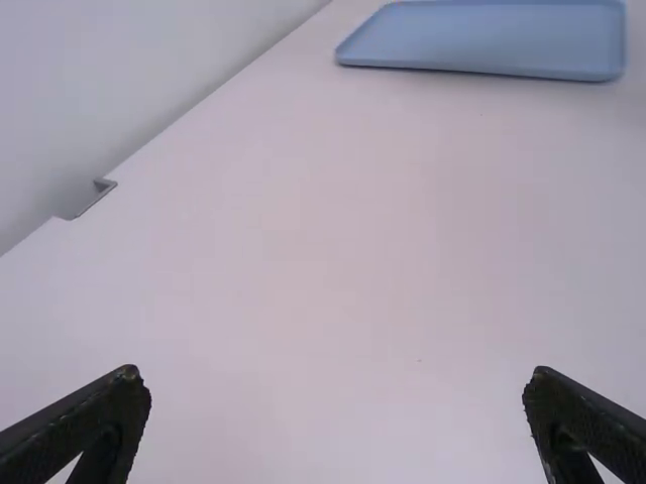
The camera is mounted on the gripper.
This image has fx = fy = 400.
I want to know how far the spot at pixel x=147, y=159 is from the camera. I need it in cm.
It's roughly 46.6 cm from the lens.
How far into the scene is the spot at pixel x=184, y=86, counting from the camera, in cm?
Depth: 55.7 cm.
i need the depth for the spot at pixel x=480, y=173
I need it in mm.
The spot at pixel x=480, y=173 sits about 367 mm away.
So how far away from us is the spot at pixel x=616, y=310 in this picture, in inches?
Maybe 10.0 in.
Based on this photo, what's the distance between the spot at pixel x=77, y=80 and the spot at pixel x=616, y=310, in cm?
~54.4 cm
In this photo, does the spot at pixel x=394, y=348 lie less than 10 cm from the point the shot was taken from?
no
